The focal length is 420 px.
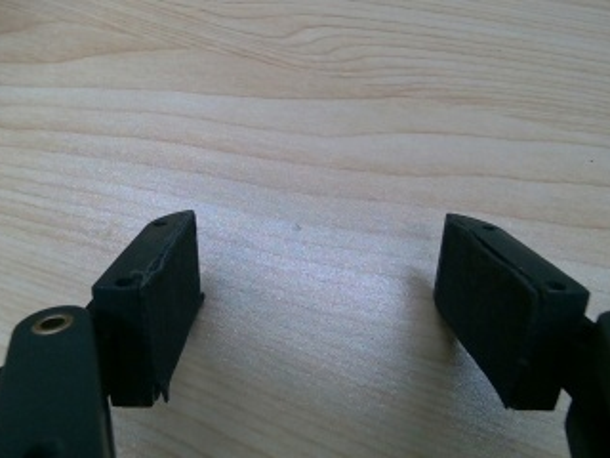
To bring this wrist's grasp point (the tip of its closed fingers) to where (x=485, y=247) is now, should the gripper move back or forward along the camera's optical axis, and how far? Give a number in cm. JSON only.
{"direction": "back", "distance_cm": 3.5}

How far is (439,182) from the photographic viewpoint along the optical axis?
12.5cm

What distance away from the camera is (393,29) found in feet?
0.524

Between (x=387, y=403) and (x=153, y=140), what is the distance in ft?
0.330

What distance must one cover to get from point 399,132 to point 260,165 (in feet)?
0.152

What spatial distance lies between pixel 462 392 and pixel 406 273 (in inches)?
1.21

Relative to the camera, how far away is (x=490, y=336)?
74mm

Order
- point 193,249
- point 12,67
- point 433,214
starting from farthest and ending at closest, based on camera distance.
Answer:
point 12,67 → point 433,214 → point 193,249

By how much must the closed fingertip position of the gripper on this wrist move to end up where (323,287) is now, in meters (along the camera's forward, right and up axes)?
(-0.005, 0.001, -0.009)

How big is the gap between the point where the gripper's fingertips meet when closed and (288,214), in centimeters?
1.4

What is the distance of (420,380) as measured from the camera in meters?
0.097

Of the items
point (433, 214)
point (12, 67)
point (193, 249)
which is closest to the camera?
point (193, 249)

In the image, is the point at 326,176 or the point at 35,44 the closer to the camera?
the point at 326,176

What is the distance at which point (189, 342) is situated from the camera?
9.9 cm

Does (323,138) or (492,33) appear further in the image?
(492,33)

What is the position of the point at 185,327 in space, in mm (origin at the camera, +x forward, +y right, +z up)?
(80, -23, -19)

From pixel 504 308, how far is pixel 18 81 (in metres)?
0.163

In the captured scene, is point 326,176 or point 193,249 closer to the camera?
point 193,249

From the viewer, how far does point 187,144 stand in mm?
128

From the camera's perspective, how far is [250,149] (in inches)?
5.06

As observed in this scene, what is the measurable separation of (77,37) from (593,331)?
17.8cm

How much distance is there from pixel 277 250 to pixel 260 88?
6.2 centimetres

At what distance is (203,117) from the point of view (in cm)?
13.4

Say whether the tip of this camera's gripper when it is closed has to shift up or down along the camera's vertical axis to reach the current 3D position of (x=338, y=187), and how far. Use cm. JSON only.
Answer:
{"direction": "up", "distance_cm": 1.8}

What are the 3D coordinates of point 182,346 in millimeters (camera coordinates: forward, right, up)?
(77, -23, -22)

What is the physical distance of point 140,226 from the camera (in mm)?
113

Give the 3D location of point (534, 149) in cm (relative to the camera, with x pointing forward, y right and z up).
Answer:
(13.4, 7.2, 2.5)
